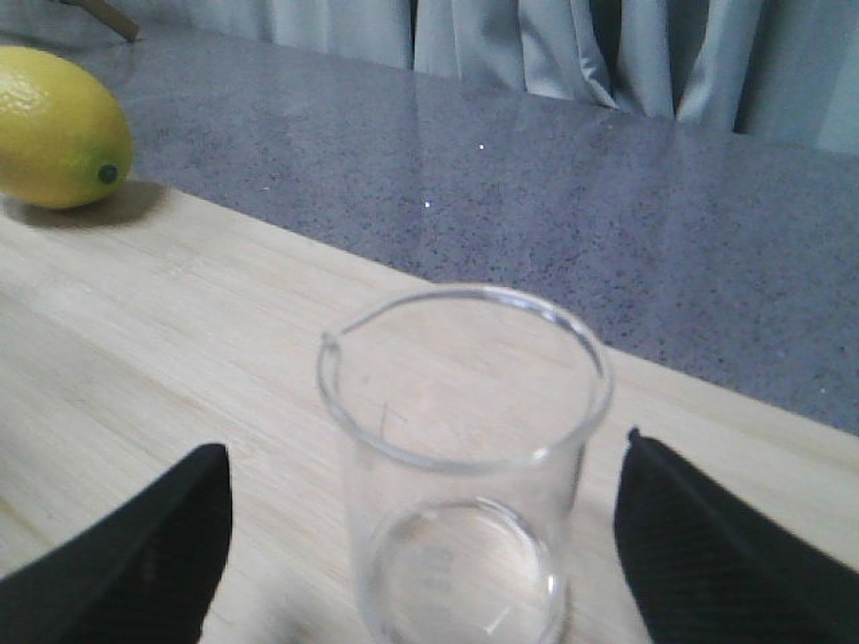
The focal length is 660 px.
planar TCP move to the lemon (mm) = left: 144, then up: 38
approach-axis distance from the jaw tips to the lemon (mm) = 172
